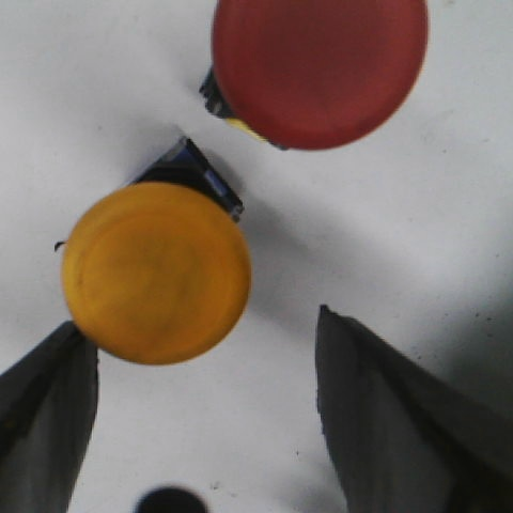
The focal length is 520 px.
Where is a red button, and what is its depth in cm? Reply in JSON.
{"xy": [313, 72], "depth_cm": 9.4}
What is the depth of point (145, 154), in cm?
17.1
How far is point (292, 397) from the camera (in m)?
0.197
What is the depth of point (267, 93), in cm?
9.5
